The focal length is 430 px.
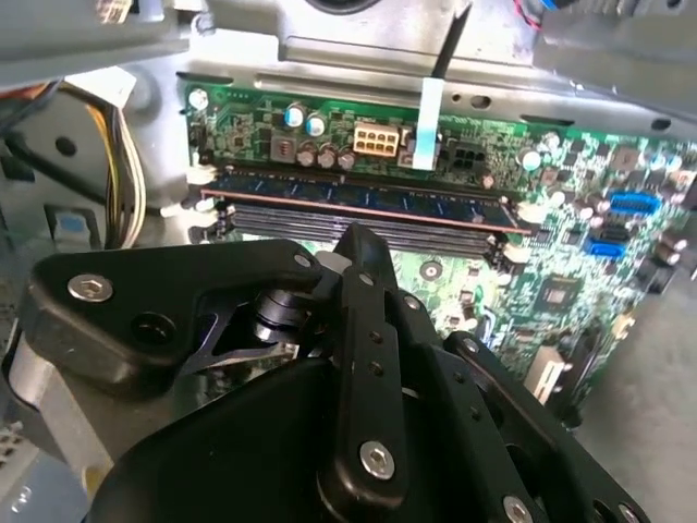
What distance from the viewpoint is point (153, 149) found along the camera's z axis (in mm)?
209

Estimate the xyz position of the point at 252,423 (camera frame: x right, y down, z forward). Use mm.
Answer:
(-15, 25, 67)

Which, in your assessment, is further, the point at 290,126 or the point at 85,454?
the point at 290,126

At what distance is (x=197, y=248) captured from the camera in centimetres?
9.3

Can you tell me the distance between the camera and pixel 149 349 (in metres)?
0.065

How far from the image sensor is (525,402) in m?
0.100

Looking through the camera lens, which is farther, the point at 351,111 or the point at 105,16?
the point at 351,111

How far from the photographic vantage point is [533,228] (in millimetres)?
194

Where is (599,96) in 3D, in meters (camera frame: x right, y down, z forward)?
(0.113, -0.074, 0.192)

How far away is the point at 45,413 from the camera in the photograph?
67 mm

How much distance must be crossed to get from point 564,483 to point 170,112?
205mm

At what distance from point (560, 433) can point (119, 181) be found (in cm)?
20.7

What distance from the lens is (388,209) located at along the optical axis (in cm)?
17.4

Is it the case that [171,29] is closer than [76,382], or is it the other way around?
[76,382]

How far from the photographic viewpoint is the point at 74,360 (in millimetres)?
64

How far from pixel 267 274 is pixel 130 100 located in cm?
15.2

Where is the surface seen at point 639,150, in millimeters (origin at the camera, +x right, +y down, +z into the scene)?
(131, -49, 191)

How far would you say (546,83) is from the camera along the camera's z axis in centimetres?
19.2

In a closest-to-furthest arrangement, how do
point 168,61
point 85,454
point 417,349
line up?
point 85,454, point 417,349, point 168,61

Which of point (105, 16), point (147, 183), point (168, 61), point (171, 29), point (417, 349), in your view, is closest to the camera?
point (417, 349)

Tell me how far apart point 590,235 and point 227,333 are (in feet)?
0.618

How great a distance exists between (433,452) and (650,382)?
0.695 ft

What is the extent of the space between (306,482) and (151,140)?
0.631 ft
